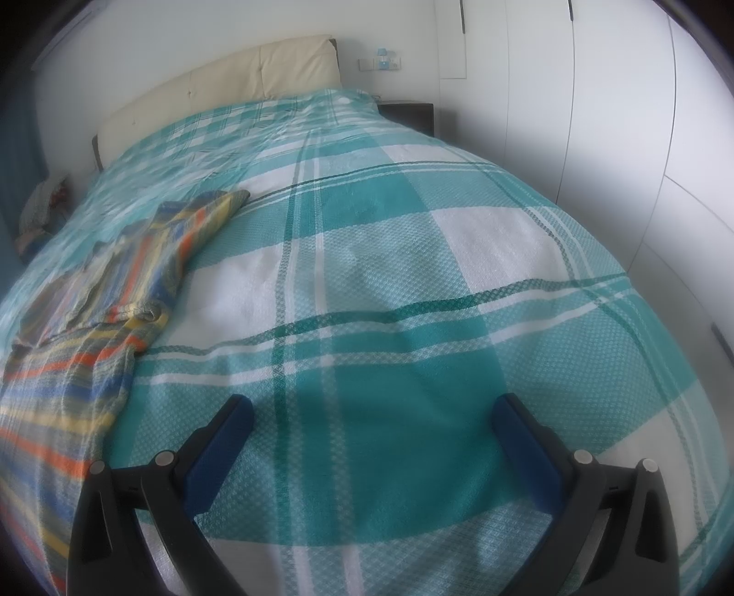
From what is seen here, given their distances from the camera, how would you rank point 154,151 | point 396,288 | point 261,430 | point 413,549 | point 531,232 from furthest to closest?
point 154,151, point 531,232, point 396,288, point 261,430, point 413,549

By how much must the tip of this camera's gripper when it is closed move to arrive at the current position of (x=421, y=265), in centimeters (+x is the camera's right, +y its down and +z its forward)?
(2.6, -6.3, 1.8)

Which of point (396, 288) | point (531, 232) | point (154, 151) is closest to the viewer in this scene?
point (396, 288)

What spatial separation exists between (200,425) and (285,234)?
0.450 ft

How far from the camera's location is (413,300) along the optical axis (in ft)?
0.433

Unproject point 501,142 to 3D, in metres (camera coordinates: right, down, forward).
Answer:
(0.602, -0.793, 1.020)

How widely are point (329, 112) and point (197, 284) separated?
0.958m

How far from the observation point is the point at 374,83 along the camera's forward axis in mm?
1294

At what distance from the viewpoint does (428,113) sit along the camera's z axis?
119.0cm

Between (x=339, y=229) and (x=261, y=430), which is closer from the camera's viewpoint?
(x=261, y=430)

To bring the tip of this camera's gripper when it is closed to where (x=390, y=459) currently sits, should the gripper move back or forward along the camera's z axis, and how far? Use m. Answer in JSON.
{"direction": "back", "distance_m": 0.044}

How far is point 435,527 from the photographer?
0.068 metres

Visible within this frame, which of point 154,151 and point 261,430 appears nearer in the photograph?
point 261,430

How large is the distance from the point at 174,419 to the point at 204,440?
44 millimetres

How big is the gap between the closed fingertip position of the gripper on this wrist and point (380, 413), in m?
0.032

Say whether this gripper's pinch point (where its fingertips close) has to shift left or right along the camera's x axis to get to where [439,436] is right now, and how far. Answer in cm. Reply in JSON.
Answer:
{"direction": "right", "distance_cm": 2.3}

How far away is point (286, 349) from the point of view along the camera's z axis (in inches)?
4.69

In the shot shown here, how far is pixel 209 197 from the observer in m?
0.254

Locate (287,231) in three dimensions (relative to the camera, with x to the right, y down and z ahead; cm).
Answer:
(-5.9, -5.9, 18.9)

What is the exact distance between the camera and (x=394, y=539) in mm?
66

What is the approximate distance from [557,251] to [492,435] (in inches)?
4.99

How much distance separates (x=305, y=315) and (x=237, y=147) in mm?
700

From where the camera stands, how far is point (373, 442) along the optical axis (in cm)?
9.0

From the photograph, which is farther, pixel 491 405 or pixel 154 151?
pixel 154 151

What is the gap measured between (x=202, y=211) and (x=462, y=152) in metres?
0.295

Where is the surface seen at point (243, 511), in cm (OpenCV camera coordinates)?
(-4.3, 6.7, 7.2)

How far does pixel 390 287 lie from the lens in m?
0.139
